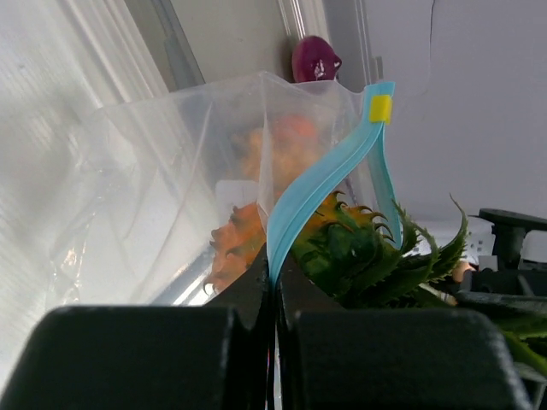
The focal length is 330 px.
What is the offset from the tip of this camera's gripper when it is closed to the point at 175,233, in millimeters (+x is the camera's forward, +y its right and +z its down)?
(230, -113, 12)

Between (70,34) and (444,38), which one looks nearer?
(70,34)

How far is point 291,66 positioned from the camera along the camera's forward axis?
47.5 centimetres

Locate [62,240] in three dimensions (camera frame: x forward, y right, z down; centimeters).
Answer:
(28.9, -18.6, 2.9)

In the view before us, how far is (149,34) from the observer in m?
0.312

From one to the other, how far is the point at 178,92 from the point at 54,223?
171 millimetres

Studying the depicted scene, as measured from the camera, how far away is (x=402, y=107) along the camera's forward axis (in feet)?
2.062

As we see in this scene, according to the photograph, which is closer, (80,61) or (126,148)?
(80,61)

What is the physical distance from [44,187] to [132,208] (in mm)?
80

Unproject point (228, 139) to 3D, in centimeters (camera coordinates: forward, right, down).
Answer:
(36.5, -5.2, -7.4)

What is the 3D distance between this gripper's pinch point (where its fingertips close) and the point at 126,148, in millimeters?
232

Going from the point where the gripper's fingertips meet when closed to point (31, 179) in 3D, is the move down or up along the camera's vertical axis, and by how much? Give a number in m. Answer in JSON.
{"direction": "up", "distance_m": 0.040}

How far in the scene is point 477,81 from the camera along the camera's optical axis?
52.6cm

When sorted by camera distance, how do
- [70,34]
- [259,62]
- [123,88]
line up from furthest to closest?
[259,62] → [123,88] → [70,34]

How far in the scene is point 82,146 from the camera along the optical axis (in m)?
0.287

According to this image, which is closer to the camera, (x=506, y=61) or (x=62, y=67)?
(x=62, y=67)

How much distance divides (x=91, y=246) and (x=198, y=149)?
14.4 cm

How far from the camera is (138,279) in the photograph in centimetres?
35.3

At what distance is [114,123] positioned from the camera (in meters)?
0.305

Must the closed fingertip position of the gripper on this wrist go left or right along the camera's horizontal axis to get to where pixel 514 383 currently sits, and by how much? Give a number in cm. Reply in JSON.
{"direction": "right", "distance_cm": 2.4}

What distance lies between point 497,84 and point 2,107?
0.616 meters

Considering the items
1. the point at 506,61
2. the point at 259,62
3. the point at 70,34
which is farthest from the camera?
the point at 506,61

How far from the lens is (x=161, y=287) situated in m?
0.377

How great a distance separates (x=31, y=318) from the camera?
0.280 meters

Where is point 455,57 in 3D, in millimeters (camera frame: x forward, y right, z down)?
(526, 284, -239)

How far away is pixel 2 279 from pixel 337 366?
1.051 ft

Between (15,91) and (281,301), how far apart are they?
0.906ft
